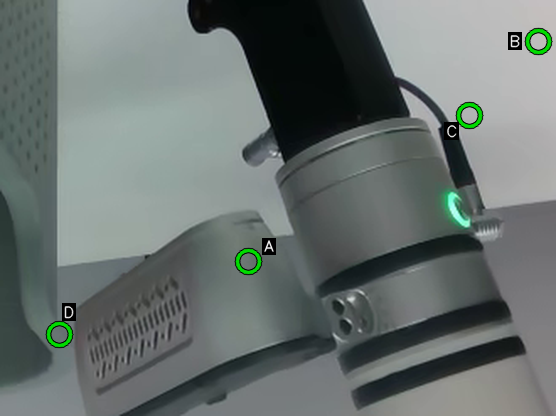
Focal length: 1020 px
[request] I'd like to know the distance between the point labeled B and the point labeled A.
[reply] 307 mm
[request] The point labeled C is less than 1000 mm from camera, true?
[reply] Yep
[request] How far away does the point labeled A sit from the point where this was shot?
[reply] 323 mm
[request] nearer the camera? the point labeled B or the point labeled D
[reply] The point labeled D
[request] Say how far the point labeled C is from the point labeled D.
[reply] 344 mm
